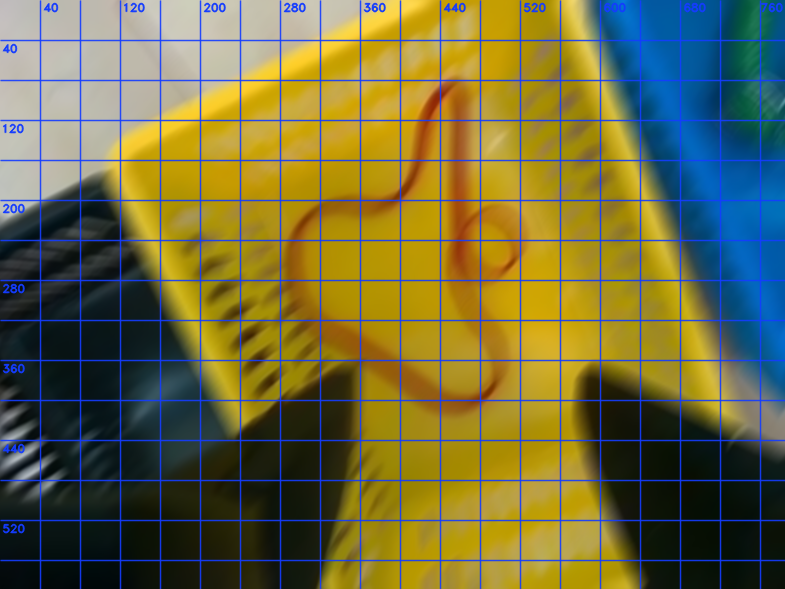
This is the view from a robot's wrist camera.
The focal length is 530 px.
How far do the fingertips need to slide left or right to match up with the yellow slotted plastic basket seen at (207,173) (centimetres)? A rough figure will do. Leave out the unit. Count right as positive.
-7

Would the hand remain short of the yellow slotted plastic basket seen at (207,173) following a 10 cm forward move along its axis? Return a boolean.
False

